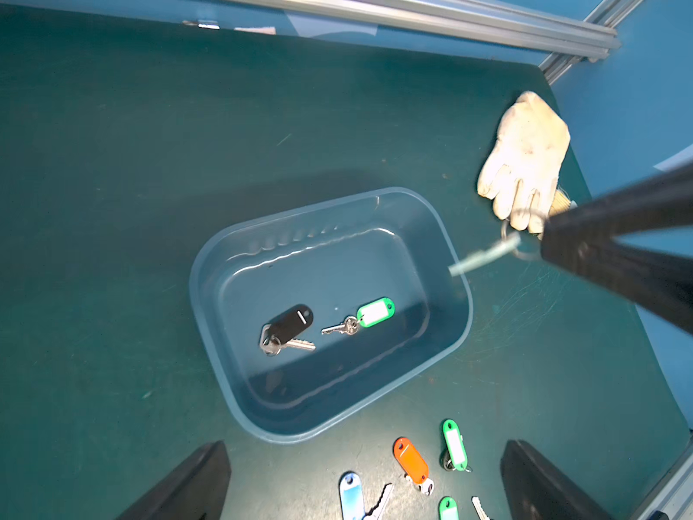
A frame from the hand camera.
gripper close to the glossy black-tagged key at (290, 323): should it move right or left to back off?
right

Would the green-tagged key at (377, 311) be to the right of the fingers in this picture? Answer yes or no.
yes

